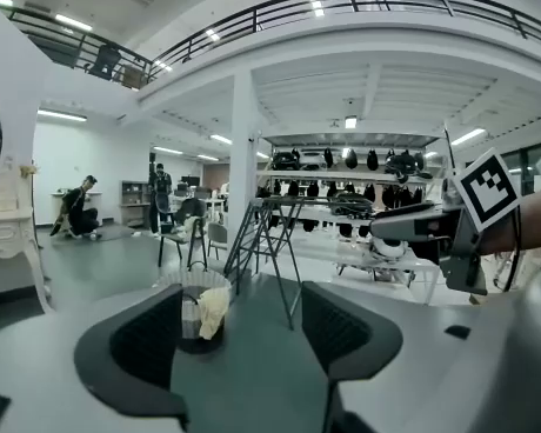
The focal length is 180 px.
From the lens, the cream cloth at [214, 311] is about 2.7 ft away.
Along the camera's viewing axis, the point at [313, 44] is 4.5 ft out.
The point at [134, 233] sits 8.9 ft from the camera.
From where the picture was taken, the point at [387, 117] is about 9.9 ft away.
Measured from the camera, the point at [256, 130] is 6.3 ft away.
